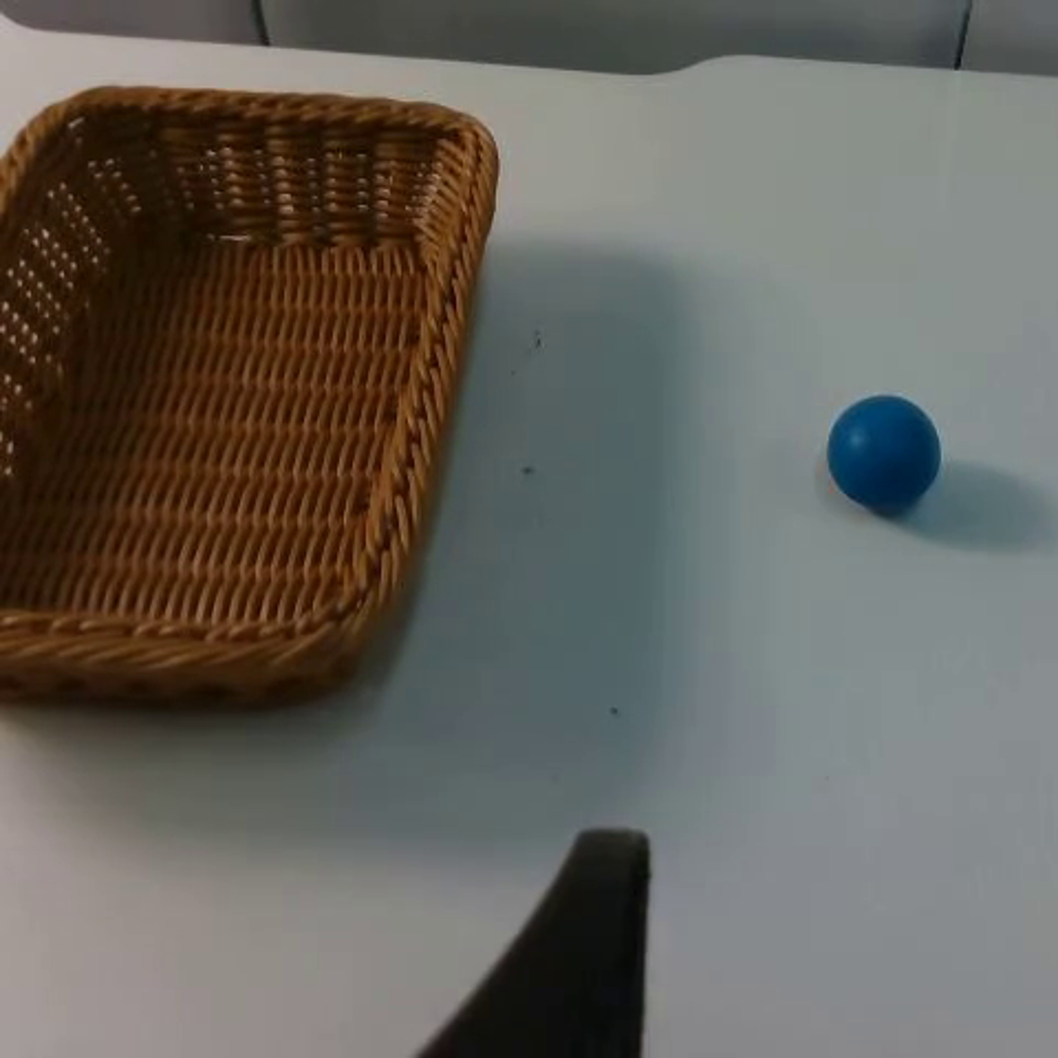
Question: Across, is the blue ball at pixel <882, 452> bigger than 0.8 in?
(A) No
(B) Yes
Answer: (B)

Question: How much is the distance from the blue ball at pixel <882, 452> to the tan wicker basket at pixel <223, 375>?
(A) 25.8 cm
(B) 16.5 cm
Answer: (A)

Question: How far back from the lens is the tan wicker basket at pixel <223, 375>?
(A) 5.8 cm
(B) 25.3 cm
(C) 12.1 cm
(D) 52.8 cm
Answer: (D)

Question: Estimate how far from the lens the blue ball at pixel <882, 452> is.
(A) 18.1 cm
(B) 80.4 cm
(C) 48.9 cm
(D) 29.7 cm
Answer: (C)

